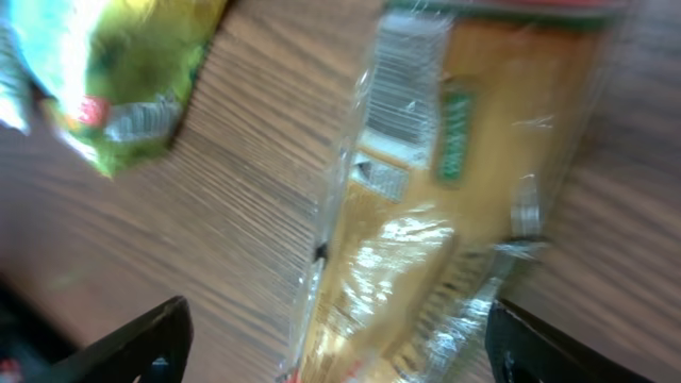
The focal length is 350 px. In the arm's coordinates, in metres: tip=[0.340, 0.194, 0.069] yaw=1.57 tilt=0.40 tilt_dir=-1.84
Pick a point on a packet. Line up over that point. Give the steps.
Packet: pixel (114, 51)
Going straight down, the gripper lands at: (373, 258)
Offset right in the picture ≈ -0.132 m
Offset up in the picture ≈ 0.073 m
Picture right, in the arm's axes = (cos(yaw), sin(yaw)) = (cos(1.57), sin(1.57)) = (0.001, 1.000)
Picture up, in the arm's axes = (-sin(yaw), cos(yaw)) = (-1.000, 0.001)
Move = offset right * picture right + offset up * picture up = -0.132 * (0.001, 1.000) + 0.073 * (-1.000, 0.001) = (-0.073, -0.132) m
New position = tip + move = (0.340, 0.194) + (-0.073, -0.132) = (0.267, 0.062) m
Distance to move = sqrt((-0.073)^2 + (-0.132)^2) = 0.151 m
Lined up to begin with (within 0.02 m)? 0.151 >= 0.02, so no
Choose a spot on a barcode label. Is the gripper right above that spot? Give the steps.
Barcode label: pixel (402, 116)
Going straight down, the gripper lands at: (373, 258)
Offset right in the picture ≈ 0.007 m
Offset up in the picture ≈ 0.051 m
Picture right, in the arm's axes = (cos(yaw), sin(yaw)) = (cos(1.57), sin(1.57)) = (0.001, 1.000)
Picture up, in the arm's axes = (-sin(yaw), cos(yaw)) = (-1.000, 0.001)
Move = offset right * picture right + offset up * picture up = 0.007 * (0.001, 1.000) + 0.051 * (-1.000, 0.001) = (-0.051, 0.007) m
New position = tip + move = (0.340, 0.194) + (-0.051, 0.007) = (0.289, 0.201) m
Distance to move = sqrt((-0.051)^2 + 0.007^2) = 0.051 m
Lined up (within 0.02 m)? 0.051 >= 0.02, so no
